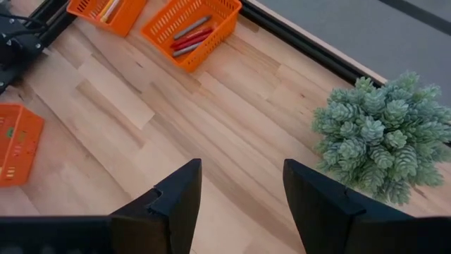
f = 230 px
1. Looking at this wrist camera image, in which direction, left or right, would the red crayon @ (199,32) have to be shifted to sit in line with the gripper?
Right
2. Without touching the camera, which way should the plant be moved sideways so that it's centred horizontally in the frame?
Left
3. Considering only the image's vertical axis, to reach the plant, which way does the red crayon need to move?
Down
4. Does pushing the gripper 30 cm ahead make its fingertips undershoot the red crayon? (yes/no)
Yes
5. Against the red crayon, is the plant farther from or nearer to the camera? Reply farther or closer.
Closer
